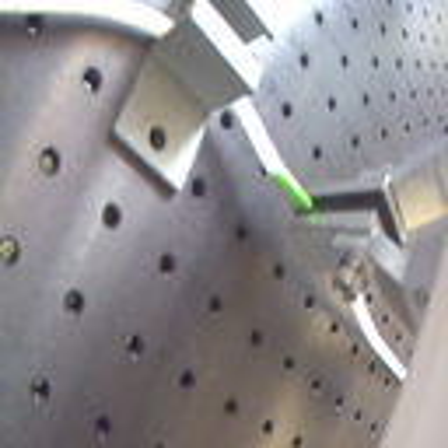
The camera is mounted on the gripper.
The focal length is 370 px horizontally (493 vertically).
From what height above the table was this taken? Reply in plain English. It's 11.8cm up.
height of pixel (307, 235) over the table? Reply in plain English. Its height is 2.9cm.
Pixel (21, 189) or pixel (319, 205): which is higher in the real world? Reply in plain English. It's pixel (319, 205).
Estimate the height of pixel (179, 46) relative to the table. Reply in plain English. Its height is 1.5cm.
